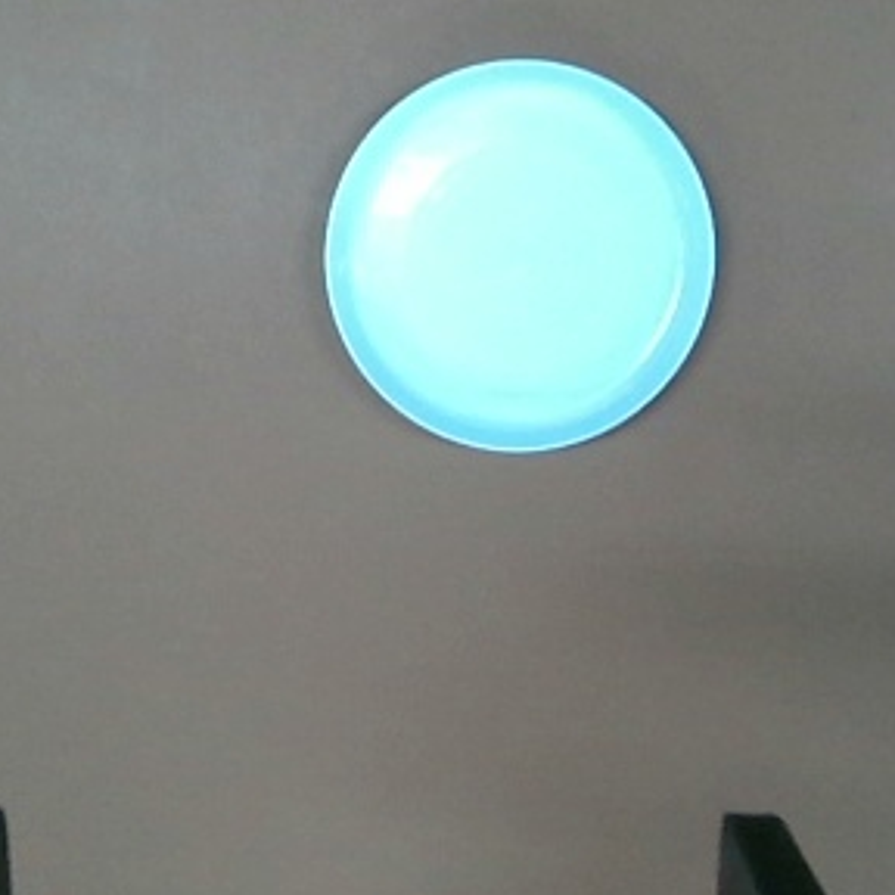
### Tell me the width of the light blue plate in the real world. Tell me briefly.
Somewhere near 0.184 metres.

